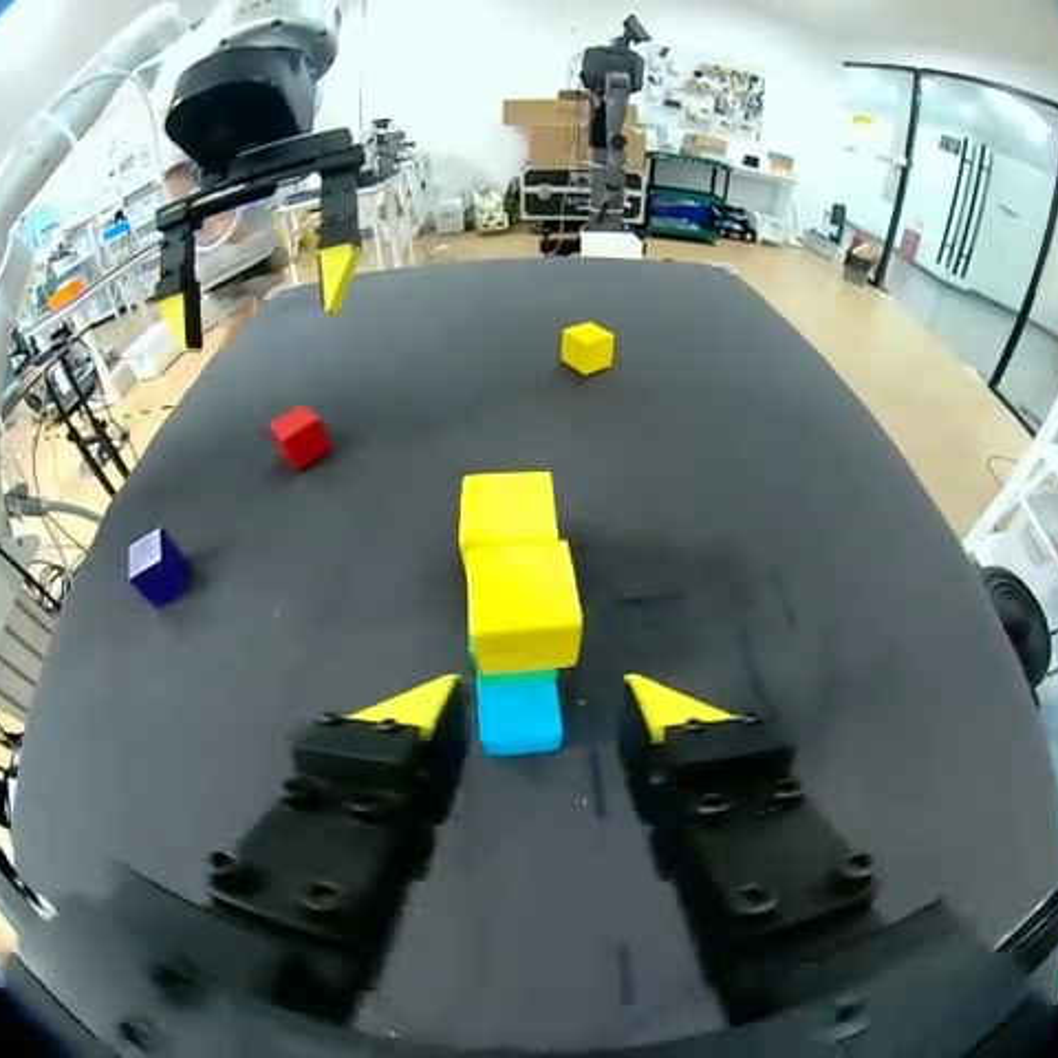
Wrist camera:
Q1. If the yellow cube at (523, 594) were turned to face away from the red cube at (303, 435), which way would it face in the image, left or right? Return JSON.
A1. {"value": "right"}

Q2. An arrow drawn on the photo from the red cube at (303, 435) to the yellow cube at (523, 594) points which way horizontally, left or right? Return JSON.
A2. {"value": "right"}

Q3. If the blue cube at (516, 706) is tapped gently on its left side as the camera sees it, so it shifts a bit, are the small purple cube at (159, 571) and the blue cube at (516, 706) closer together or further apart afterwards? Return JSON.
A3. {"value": "further apart"}

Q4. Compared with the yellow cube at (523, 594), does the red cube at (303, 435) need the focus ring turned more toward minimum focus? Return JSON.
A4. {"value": "no"}

